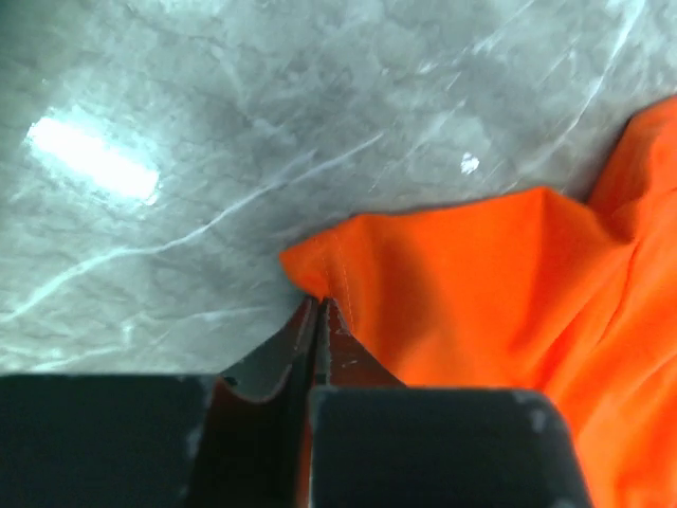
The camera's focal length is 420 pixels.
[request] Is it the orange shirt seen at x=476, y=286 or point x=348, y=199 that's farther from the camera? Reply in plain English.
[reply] the orange shirt seen at x=476, y=286
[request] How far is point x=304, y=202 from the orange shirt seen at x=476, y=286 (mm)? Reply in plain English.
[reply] approx 76 millimetres
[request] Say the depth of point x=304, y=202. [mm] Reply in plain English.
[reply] About 134 millimetres.
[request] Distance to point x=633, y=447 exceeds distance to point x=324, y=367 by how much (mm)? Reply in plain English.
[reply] 139 millimetres, approximately.
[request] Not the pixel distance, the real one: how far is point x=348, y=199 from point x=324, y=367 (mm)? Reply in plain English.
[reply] About 67 millimetres apart.
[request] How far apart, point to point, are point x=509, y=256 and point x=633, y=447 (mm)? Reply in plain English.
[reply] Estimated: 155 millimetres.
